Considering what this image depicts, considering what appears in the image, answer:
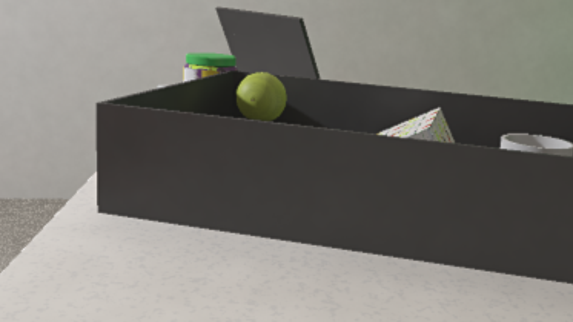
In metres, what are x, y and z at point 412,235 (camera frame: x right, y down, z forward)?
(0.122, 0.072, 0.674)

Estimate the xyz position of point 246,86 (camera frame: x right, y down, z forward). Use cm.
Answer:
(-5.6, -10.5, 99.8)

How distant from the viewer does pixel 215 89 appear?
1.045 m

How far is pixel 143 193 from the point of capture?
2.452ft

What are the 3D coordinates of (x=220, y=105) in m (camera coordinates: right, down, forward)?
(-0.100, -0.085, 1.070)

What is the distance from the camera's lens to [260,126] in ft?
2.280

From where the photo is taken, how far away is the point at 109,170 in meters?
0.753

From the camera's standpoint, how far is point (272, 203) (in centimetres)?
70.8

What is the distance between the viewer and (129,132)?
2.416 feet

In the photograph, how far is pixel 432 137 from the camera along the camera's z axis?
82.2 cm

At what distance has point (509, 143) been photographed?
2.587 ft

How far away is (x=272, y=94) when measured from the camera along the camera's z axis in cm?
99.3

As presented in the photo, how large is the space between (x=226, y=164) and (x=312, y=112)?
1.295 ft
